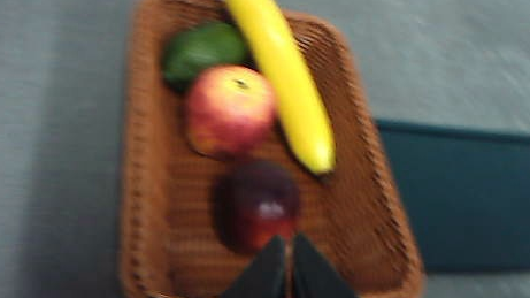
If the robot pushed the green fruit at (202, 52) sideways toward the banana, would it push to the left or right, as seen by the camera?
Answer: Right.
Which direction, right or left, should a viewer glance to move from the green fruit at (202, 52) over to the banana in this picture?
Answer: Right.
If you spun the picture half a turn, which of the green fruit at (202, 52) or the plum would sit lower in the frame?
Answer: The green fruit.
